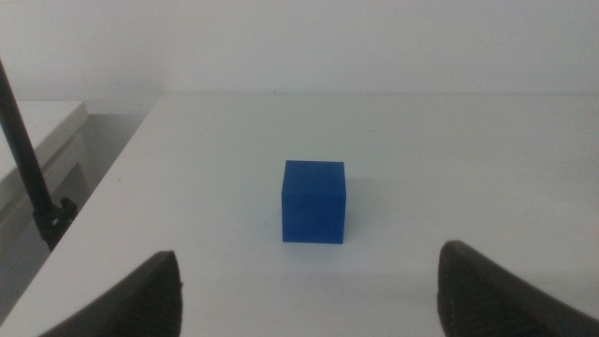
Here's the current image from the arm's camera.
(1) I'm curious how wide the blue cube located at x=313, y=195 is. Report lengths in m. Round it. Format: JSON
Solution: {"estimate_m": 0.05}
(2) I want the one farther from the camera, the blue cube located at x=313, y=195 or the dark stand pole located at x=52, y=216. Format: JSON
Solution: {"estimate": "dark stand pole"}
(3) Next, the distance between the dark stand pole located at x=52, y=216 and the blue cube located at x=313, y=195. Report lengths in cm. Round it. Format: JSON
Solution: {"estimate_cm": 32}
